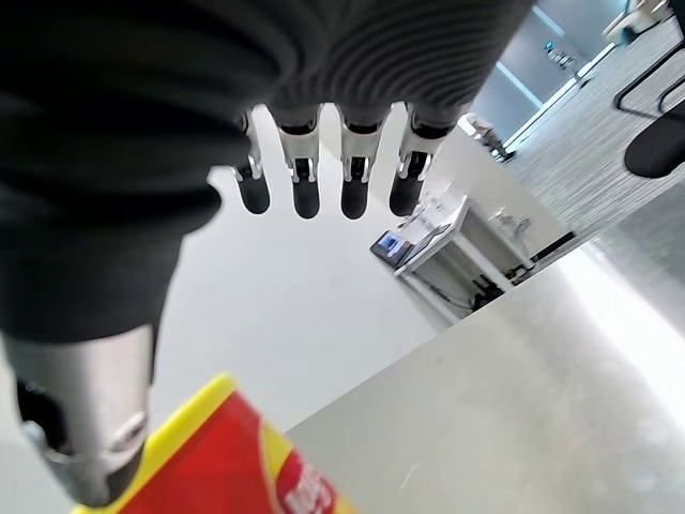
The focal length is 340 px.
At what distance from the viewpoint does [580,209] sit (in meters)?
1.69

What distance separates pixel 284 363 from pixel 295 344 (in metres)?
0.08

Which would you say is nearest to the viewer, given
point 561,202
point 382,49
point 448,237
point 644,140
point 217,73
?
point 217,73

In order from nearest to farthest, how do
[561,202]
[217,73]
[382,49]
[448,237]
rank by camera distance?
[217,73], [382,49], [448,237], [561,202]

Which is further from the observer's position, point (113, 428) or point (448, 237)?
point (448, 237)

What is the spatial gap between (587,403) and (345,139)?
242 mm

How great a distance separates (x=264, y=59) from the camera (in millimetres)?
50

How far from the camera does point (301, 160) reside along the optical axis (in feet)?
0.54

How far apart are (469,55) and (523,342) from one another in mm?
336

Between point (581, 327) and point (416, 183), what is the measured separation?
23.9 centimetres

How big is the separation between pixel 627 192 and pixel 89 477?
203.2 centimetres

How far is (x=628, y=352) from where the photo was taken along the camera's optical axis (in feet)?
0.78

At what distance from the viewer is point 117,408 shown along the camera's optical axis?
6.1cm

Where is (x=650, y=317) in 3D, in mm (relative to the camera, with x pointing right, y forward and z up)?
(236, 245, -32)

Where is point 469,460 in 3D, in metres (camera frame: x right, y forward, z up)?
(0.116, 0.276, -0.153)

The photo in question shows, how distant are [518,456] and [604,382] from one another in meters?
0.08

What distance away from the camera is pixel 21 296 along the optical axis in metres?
0.05

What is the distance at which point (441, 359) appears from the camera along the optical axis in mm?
445

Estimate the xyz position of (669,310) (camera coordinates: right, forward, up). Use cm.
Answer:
(24.3, 23.7, -2.6)

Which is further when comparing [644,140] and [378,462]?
[644,140]

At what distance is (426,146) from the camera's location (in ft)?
0.44

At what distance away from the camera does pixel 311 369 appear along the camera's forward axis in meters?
1.12

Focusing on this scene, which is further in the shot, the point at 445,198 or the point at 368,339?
the point at 445,198
